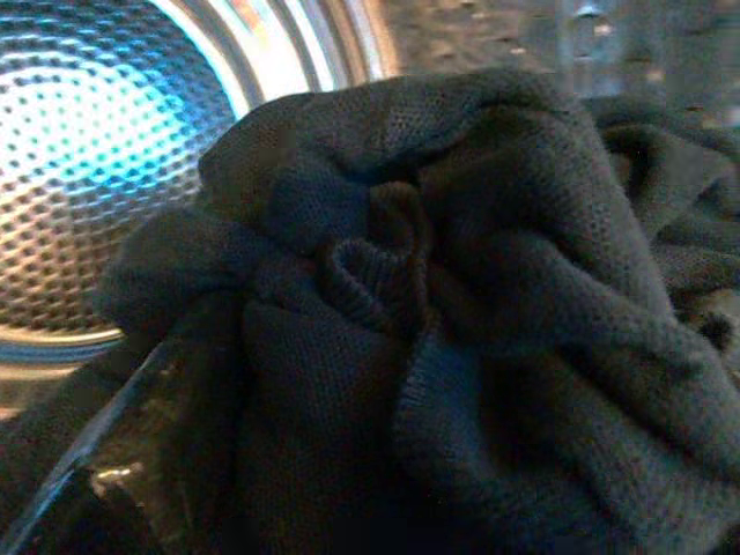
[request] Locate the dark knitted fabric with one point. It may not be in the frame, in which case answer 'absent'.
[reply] (463,324)
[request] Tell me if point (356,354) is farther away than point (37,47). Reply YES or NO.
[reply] NO
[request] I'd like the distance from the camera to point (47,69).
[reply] ~38.0 cm
